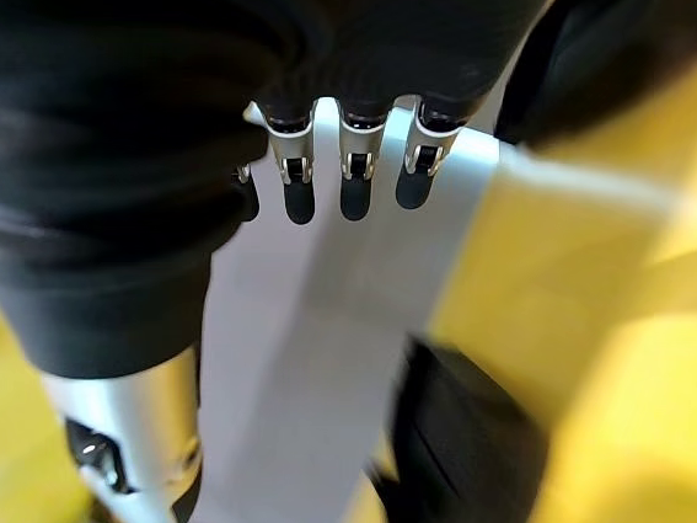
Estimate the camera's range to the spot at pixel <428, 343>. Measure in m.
about 0.259m
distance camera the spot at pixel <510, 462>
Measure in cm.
about 17.3cm
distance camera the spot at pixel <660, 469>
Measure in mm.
about 142mm
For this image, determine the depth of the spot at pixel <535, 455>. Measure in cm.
about 17.5cm
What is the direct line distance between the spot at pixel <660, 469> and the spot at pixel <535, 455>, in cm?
about 4.5cm
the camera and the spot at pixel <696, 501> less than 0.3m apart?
yes
